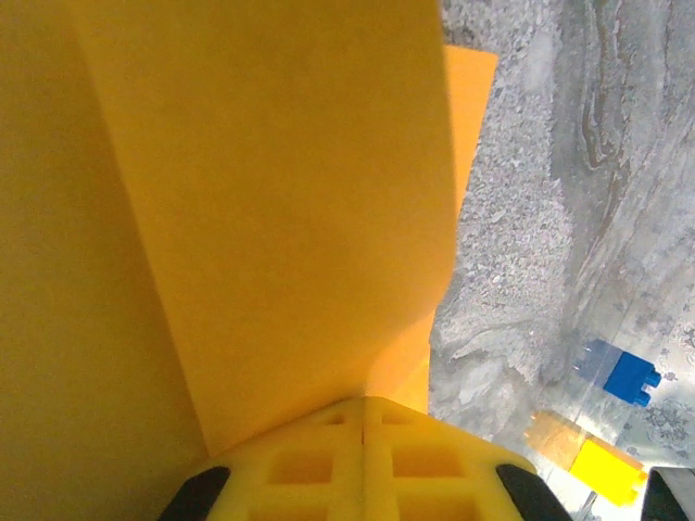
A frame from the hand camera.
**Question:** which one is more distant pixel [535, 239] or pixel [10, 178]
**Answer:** Pixel [535, 239].

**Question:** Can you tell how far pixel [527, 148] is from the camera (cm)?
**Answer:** Approx. 10.2 cm.

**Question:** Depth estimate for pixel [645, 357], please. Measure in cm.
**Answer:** Approx. 39.7 cm.

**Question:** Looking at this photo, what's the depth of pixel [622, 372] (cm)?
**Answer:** Approx. 29.5 cm.

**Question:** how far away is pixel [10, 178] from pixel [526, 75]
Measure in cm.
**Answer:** Approx. 9.2 cm.

